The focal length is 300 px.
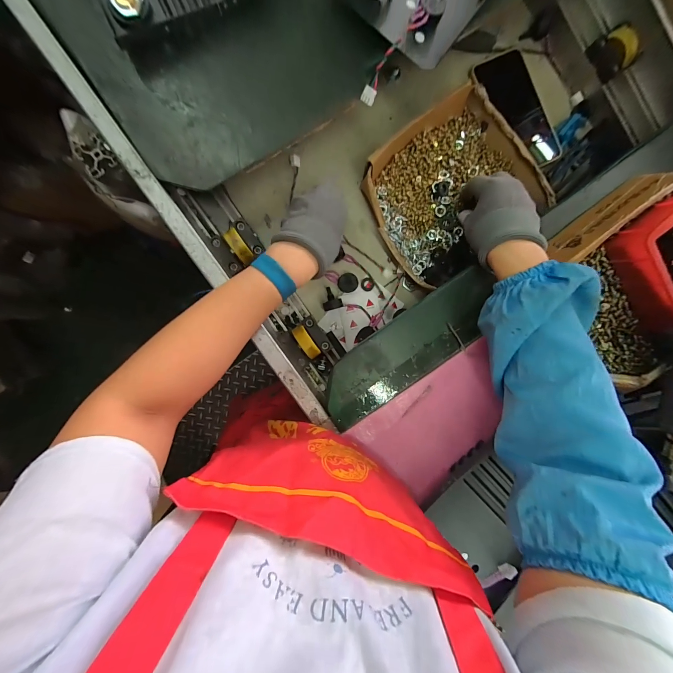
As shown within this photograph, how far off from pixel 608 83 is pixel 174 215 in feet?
1.957

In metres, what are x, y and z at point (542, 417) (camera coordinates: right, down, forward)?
(0.188, 0.074, 0.277)

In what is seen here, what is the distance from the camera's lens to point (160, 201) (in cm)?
33.8

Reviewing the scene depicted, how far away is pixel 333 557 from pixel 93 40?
1.767 feet

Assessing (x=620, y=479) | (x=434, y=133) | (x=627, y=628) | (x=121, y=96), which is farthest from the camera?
(x=434, y=133)

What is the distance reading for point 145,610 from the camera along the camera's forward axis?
0.531 feet

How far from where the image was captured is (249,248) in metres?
0.373

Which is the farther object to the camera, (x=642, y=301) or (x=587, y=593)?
(x=642, y=301)

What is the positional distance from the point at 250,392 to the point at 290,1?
3.248 feet

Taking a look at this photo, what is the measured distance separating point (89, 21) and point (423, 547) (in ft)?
1.952

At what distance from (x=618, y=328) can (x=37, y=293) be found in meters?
1.453

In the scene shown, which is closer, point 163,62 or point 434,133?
point 163,62

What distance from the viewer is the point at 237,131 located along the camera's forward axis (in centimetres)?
33.4

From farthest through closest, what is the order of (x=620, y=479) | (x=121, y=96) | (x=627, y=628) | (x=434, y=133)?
(x=434, y=133)
(x=121, y=96)
(x=620, y=479)
(x=627, y=628)

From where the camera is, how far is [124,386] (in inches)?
9.94

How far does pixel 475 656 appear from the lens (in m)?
0.195

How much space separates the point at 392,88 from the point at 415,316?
0.330 meters

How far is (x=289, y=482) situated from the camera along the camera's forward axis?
0.269 meters

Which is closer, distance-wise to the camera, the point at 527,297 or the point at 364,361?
the point at 527,297

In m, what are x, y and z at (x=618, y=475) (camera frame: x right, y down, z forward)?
(0.223, 0.110, 0.239)

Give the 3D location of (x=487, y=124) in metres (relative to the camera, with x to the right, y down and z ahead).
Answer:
(0.208, -0.291, 0.417)

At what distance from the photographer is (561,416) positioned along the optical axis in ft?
0.874

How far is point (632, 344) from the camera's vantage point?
370mm
